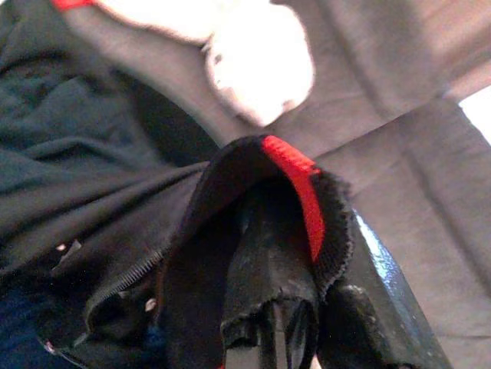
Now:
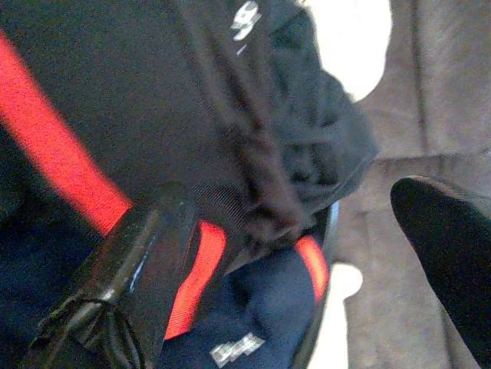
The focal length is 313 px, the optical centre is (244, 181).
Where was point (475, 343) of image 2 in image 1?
on the gripper
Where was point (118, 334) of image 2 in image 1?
on the gripper
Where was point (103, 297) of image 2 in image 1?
on the gripper
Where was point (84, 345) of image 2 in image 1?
on the gripper
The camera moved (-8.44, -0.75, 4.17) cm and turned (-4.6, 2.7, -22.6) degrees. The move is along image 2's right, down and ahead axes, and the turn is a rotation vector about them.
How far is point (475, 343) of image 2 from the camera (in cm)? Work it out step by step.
Same point in image 1: it moves with the camera, so can't triangulate
Depth by eye ≈ 6.6 cm
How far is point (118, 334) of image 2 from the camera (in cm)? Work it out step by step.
Same point in image 1: it moves with the camera, so can't triangulate
Depth by eye ≈ 5.7 cm
